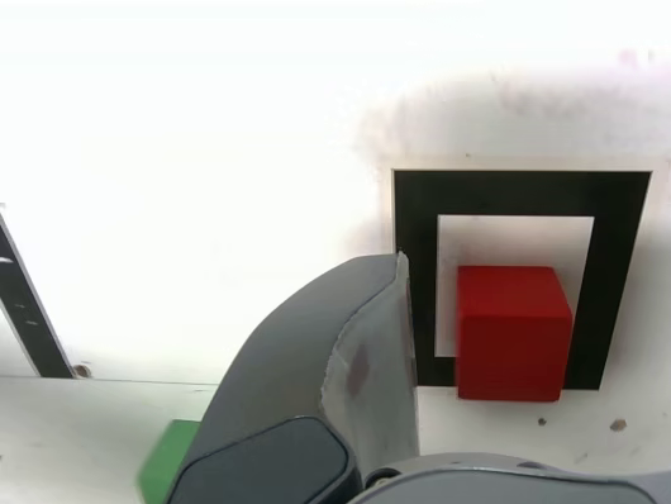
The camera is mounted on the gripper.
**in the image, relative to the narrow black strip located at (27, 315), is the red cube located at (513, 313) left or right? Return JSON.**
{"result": "right"}

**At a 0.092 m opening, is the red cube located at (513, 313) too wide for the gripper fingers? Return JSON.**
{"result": false}

